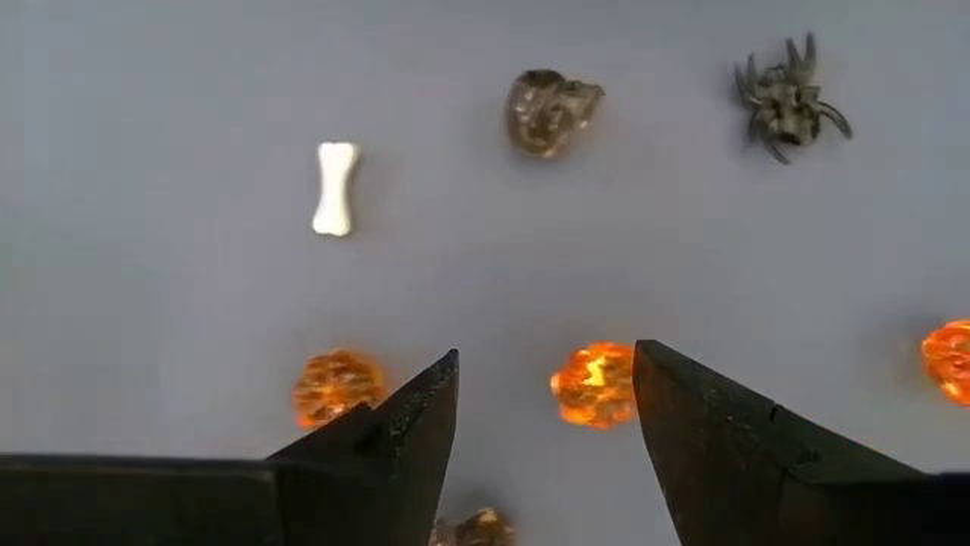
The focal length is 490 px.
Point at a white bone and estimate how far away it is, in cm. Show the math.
Pixel: (338, 153)
Opposite edges: (332, 234), (339, 143)
Span in pixels = √((339 - 332)² + (234 - 143)²) = 91 px
True span ≈ 2.4 cm
Distance = focal length · true span / span in pixels = 490 · 2.4 / 91 = 12.9 cm
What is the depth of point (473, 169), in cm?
13.3
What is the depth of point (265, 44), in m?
0.135
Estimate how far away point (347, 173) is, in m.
0.130
